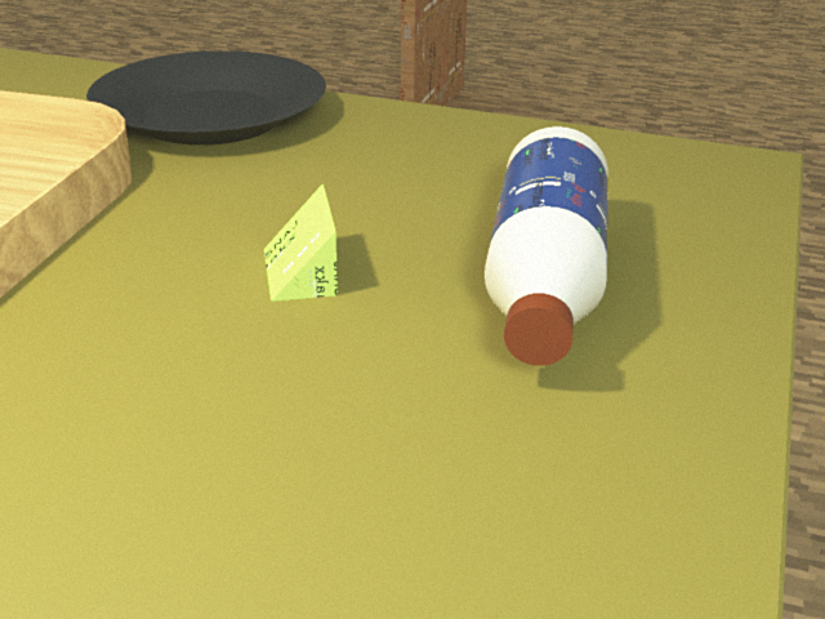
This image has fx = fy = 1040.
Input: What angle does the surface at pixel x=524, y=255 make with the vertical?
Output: 53 deg.
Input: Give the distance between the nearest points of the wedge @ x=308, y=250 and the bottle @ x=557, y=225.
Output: 7.6cm.
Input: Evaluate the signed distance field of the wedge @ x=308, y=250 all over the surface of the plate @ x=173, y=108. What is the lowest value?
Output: 12.5cm.
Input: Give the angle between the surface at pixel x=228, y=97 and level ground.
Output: 0 deg.
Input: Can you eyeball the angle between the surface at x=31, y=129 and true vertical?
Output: 0 deg.
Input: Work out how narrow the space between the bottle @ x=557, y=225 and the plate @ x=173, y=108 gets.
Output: 16.7cm.
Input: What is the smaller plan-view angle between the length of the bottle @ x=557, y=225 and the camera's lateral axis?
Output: 81 deg.
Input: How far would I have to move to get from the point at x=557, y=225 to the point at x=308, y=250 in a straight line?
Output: 13.0cm.
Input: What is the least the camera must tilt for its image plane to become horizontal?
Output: 58 deg.
